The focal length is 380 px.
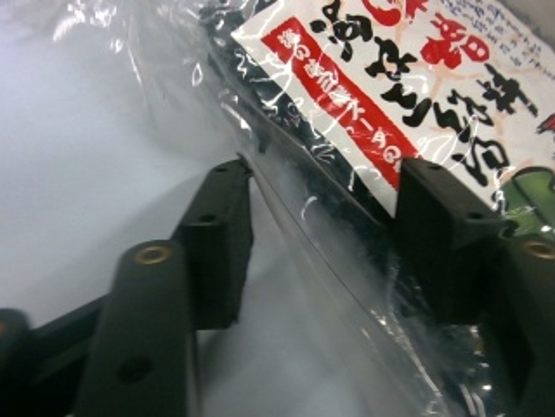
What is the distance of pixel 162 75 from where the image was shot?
0.12 m

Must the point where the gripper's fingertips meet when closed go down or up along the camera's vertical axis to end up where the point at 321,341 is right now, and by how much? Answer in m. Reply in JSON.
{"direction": "down", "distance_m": 0.040}

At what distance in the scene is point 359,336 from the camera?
97 mm

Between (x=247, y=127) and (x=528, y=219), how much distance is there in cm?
7.8

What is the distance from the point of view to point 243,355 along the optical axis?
0.09 meters

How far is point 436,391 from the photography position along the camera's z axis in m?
0.09

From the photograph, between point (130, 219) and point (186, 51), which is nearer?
point (130, 219)

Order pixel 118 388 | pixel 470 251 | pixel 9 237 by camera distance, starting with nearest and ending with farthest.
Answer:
pixel 118 388 < pixel 470 251 < pixel 9 237

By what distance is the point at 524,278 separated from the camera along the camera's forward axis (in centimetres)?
5.9

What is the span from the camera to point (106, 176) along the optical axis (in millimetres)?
101

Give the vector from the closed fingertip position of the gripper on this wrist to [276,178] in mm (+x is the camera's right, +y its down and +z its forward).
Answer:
(-12, -4, -7)

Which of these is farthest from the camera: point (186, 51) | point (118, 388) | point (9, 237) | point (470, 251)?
point (186, 51)

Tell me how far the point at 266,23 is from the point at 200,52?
0.02 m

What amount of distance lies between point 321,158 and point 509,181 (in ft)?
0.17

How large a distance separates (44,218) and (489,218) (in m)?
0.10

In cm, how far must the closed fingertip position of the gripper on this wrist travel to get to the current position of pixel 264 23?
5.2

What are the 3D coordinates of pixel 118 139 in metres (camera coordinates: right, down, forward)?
(-0.043, -0.019, 0.106)

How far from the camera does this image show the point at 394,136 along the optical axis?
0.334 feet

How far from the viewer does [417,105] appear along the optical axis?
0.343ft

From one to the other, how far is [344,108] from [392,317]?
5.7 centimetres

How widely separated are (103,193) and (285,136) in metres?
0.05

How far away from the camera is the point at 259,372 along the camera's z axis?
0.09 m

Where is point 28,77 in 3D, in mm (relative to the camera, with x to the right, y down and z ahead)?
(-68, -36, 106)

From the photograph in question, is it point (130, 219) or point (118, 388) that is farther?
point (130, 219)

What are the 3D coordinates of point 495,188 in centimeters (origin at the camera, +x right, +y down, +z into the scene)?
(5.7, -0.5, 9.4)

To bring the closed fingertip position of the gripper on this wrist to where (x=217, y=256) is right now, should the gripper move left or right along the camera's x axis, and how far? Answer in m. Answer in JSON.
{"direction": "left", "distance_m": 0.023}

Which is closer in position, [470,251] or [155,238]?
[470,251]
